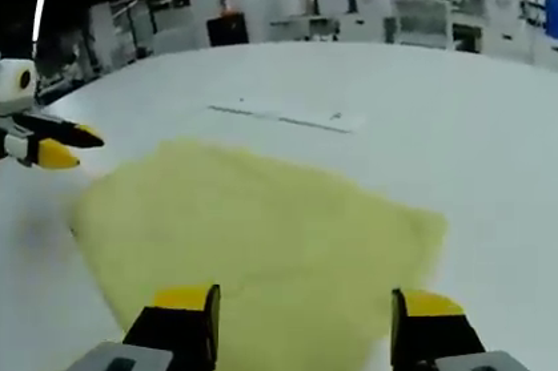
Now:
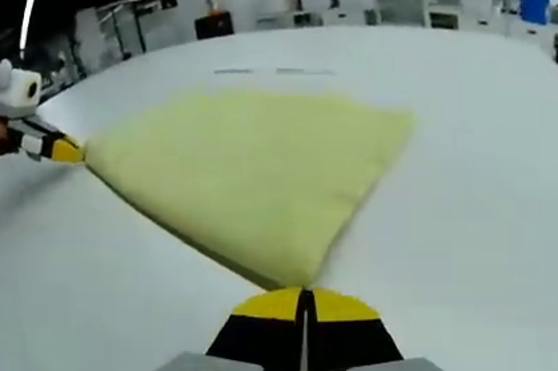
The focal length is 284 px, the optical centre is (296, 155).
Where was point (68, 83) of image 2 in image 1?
[79, 78]
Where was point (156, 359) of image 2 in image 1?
out of view
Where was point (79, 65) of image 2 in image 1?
[92, 59]
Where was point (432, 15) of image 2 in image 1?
[454, 26]
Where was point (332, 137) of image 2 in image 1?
[344, 303]
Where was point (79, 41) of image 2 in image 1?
[93, 35]
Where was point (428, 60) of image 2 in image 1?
[469, 116]
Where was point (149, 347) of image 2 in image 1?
out of view
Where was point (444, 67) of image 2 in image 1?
[490, 132]
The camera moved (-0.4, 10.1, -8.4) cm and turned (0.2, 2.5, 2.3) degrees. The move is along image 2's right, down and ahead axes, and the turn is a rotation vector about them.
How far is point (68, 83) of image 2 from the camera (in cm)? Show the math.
Match in image 1: (79, 78)
Lens distortion: too large to triangulate
Depth by eye ~ 385.2 cm
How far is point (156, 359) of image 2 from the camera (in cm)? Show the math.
Match in image 1: out of view, so can't triangulate
Depth by eye ~ 9.2 cm
